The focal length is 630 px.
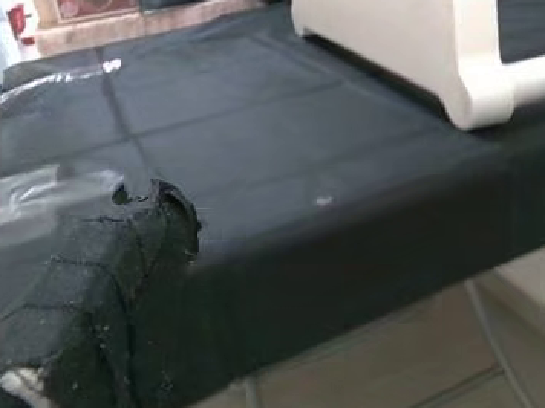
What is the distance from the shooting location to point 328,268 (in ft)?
1.263

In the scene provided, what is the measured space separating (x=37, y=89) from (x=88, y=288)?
80.5cm

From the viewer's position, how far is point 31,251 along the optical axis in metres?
0.416

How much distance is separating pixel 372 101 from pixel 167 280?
0.507m

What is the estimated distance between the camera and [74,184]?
0.521 m

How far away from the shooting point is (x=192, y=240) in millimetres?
110

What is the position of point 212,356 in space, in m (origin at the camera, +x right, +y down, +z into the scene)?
(-0.033, 0.086, 0.370)

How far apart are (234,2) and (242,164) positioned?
0.874 metres

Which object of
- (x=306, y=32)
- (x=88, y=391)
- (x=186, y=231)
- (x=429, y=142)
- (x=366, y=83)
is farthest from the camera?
(x=306, y=32)

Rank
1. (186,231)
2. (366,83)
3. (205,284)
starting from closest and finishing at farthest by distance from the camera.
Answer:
1. (186,231)
2. (205,284)
3. (366,83)

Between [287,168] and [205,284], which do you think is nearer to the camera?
[205,284]

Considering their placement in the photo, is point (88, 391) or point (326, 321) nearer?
point (88, 391)

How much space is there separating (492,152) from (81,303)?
15.80 inches

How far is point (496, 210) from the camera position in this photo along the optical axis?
0.423m

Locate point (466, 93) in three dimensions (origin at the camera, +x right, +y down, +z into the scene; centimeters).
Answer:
(14.8, -8.4, 45.8)

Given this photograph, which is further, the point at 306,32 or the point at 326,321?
the point at 306,32

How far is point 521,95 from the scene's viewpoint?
1.497ft

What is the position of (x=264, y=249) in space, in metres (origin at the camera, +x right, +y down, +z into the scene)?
(-0.004, 0.026, 0.372)

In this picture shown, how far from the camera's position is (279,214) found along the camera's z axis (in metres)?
0.404

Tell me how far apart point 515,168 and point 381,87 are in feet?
0.727

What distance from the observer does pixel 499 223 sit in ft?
1.401

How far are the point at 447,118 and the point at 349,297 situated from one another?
194 mm

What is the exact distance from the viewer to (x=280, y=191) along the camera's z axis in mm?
436
